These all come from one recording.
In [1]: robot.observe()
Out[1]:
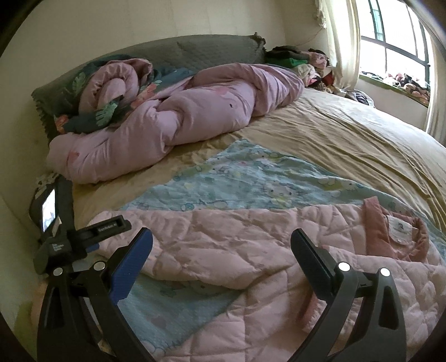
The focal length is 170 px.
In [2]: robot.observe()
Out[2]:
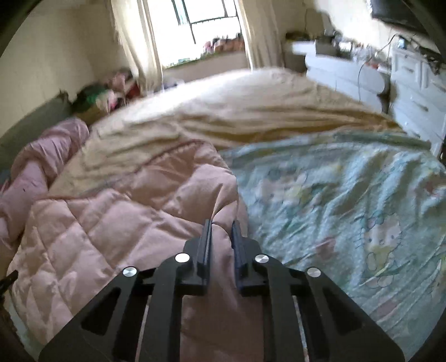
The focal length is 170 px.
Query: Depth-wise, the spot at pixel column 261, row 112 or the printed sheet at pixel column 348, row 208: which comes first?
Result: The printed sheet at pixel column 348, row 208
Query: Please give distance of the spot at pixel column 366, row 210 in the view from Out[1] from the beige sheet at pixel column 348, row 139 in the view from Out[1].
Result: 0.443 metres
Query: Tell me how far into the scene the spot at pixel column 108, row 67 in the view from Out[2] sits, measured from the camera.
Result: 1.737 metres
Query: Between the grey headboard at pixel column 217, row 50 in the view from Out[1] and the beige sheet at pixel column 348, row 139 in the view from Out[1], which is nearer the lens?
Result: The beige sheet
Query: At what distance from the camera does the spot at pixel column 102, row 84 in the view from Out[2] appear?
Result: 1.392 metres
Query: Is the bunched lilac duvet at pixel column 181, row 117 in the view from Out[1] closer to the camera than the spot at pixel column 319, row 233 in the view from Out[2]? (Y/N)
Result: N
